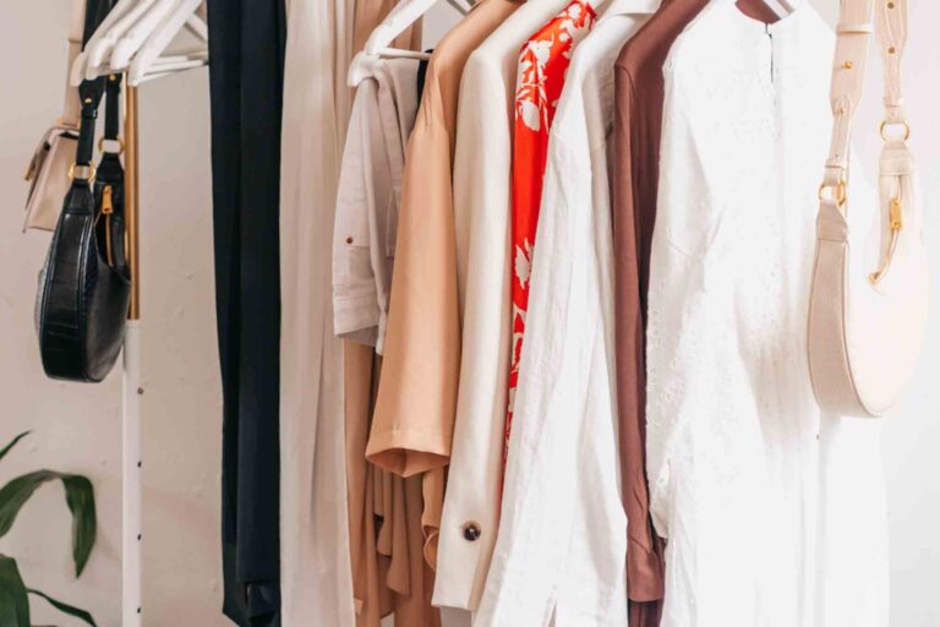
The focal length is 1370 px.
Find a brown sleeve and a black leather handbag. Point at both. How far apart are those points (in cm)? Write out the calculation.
Brown sleeve: pixel (633, 350), depth: about 142.3 cm
Black leather handbag: pixel (88, 255), depth: about 154.3 cm
Difference in the image plane: about 61.0 cm
Depth difference = 154.3 - 142.3 = 12.0 cm
Straight-line distance = sqrt(difference in the image plane^2 + depth difference^2) = sqrt(61.0^2 + 12.0^2) = 62.2 cm
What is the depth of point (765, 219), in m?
1.488
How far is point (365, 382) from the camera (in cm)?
158.9
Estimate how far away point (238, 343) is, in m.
1.634
